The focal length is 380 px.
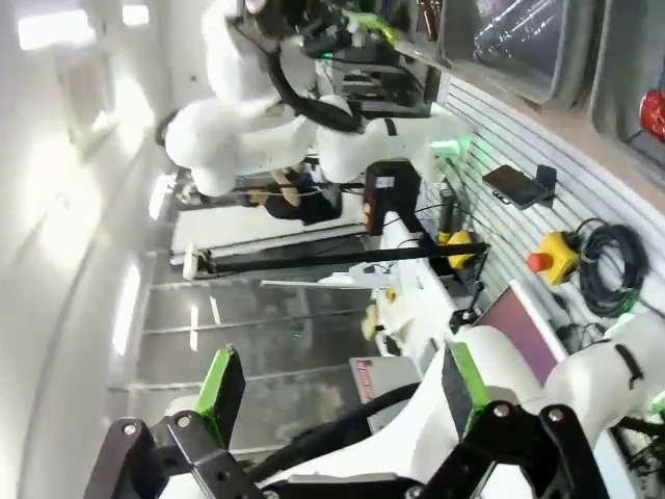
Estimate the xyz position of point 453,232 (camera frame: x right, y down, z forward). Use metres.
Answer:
(0.354, -0.073, 1.073)

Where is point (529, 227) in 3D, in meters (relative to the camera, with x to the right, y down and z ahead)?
(0.438, -0.067, 0.766)

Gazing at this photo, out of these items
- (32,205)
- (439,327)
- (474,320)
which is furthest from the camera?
(32,205)

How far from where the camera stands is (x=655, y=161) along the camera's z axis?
31.2 centimetres

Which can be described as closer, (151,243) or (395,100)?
(395,100)

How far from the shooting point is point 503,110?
0.79 m

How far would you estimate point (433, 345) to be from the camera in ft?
3.46

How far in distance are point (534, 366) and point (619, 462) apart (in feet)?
0.91

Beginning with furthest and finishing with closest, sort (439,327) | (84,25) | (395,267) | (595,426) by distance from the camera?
(84,25) → (395,267) → (439,327) → (595,426)

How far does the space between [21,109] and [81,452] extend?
2.19 meters

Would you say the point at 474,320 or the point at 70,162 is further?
the point at 70,162

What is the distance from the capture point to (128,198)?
326.2cm

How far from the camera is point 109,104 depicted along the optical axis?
107.71 inches

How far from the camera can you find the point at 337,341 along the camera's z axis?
332.7cm

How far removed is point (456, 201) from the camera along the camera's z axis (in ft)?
3.40

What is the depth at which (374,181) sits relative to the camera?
95.78 inches

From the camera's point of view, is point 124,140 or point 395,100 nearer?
point 395,100

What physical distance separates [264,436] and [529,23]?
289.5cm

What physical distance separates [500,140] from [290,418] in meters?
2.58

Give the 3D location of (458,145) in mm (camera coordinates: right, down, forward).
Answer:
(349, -311, 980)

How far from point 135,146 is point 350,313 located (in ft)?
9.07

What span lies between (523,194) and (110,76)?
3.46 meters

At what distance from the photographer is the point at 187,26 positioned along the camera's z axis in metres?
3.93
